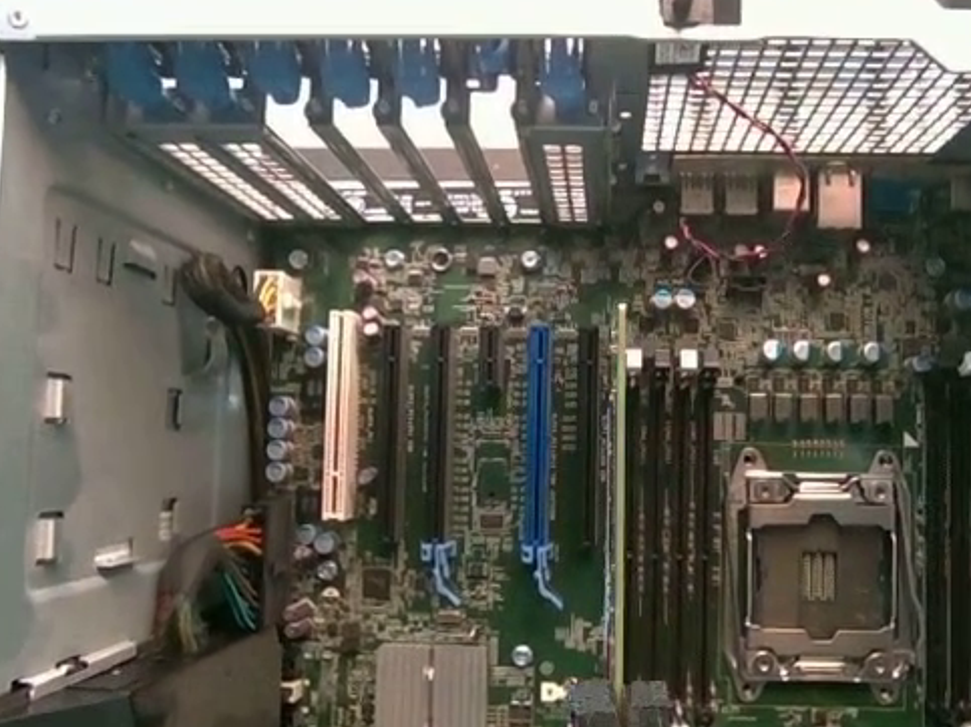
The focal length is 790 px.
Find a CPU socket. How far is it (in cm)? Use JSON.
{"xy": [817, 611], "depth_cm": 32.3}
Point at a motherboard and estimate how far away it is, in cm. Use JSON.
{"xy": [732, 470], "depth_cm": 32.9}
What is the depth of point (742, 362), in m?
0.333
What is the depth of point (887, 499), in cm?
32.2
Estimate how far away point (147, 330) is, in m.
0.262
